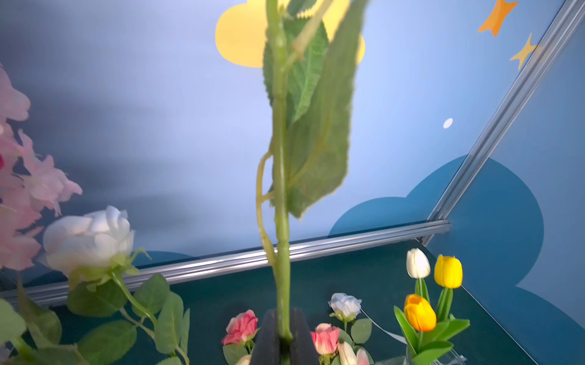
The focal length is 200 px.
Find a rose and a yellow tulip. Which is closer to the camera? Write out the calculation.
Rose: pixel (240, 328), depth ≈ 42.4 cm
Yellow tulip: pixel (448, 268), depth ≈ 29.8 cm
Depths: 29.8 < 42.4
Answer: yellow tulip
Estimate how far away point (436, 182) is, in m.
0.623
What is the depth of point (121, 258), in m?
0.190
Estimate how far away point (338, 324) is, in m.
0.497
